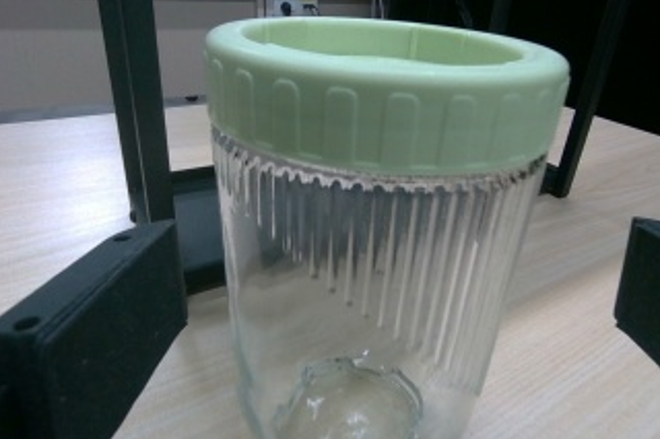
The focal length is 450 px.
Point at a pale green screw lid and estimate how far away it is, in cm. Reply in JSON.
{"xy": [355, 93], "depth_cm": 7.0}
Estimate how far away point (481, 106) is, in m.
0.072
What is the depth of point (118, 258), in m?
0.071
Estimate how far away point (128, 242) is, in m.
0.078
